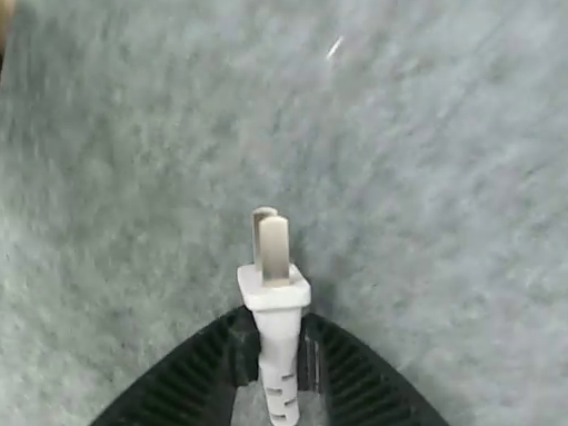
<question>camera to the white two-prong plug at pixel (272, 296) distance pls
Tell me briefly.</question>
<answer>The camera is 11.7 centimetres from the white two-prong plug at pixel (272, 296).</answer>
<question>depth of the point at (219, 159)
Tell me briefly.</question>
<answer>Approximately 13.4 centimetres.</answer>
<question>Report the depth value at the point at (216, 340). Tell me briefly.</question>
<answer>11.0 centimetres from the camera.</answer>
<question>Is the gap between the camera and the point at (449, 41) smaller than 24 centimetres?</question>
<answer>Yes</answer>
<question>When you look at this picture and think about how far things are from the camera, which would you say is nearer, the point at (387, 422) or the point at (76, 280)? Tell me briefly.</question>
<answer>The point at (387, 422) is nearer the lens.</answer>
